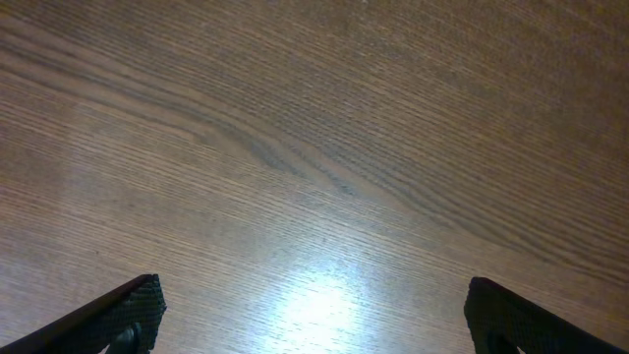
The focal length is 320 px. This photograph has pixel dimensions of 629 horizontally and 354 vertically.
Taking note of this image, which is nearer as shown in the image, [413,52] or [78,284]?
[413,52]

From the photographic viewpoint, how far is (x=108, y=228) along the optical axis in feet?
0.66

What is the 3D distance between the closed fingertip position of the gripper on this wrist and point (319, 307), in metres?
0.15

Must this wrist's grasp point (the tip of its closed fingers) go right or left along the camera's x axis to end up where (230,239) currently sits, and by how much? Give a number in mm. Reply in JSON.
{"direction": "left", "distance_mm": 53}

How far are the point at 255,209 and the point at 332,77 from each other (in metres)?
0.10

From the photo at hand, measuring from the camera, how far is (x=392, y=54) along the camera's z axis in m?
0.19

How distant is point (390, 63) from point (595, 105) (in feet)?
0.46

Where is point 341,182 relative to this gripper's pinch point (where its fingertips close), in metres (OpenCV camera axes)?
(0.019, -0.031, 0.110)

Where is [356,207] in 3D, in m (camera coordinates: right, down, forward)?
(0.029, 0.021, 0.210)

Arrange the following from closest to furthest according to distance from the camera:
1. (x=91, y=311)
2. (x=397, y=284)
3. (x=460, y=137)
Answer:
(x=91, y=311) → (x=460, y=137) → (x=397, y=284)

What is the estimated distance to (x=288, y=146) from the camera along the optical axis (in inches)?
7.70

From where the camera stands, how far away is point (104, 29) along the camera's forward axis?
170mm

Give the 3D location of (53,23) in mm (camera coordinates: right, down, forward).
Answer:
(-137, -81, 167)

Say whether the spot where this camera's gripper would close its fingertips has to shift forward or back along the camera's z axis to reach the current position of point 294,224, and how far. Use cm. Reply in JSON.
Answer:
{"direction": "forward", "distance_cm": 11.5}

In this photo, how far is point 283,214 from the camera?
0.21m

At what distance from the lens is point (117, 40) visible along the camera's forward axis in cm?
17.2

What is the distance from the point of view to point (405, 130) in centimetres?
19.9

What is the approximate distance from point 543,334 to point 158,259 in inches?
8.16

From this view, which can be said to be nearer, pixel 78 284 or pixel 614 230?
pixel 78 284

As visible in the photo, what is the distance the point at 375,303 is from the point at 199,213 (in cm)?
14.0

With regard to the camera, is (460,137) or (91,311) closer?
(91,311)

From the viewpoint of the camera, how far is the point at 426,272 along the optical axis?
22.8 cm

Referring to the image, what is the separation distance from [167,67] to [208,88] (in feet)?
0.08

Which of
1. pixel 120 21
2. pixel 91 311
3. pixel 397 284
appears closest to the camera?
pixel 91 311

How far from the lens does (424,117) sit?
0.648 ft

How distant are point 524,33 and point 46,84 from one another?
0.28 meters

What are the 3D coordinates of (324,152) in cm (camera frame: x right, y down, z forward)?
(0.8, -1.4, 19.9)
